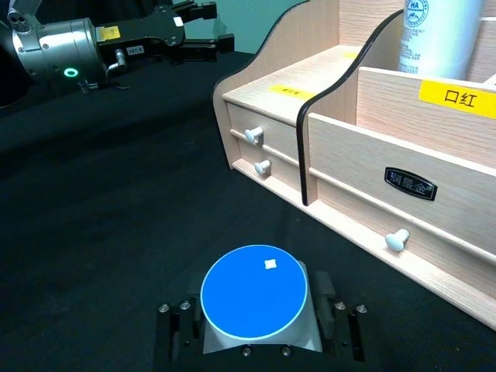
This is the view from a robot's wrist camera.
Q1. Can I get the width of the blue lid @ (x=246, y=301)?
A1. About 0.047 meters.

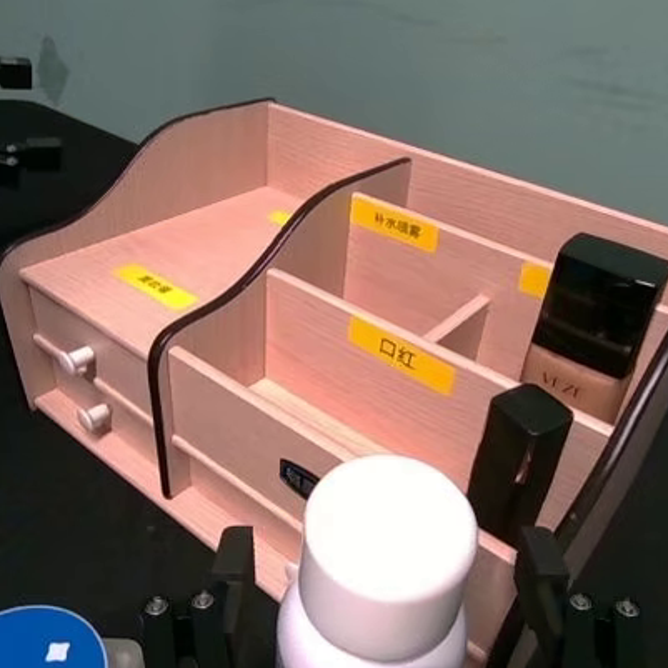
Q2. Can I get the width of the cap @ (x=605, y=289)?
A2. About 0.037 meters.

